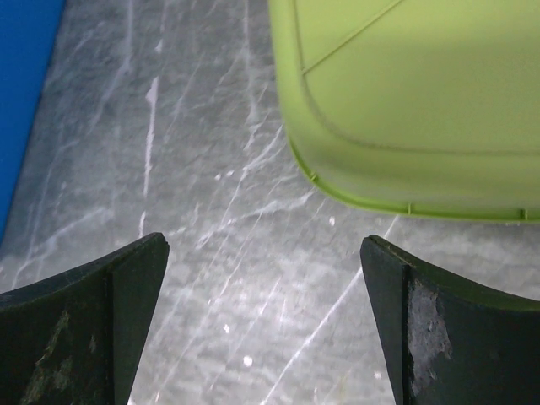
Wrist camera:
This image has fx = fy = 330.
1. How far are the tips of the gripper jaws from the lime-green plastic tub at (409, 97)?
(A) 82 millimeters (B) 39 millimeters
A
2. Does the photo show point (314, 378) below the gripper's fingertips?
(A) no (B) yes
B
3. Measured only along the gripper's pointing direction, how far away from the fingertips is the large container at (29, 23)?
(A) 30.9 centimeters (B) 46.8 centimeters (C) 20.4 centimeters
C
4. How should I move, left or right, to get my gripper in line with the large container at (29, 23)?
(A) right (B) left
B
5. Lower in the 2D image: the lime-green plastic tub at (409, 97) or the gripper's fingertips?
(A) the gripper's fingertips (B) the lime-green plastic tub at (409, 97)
A
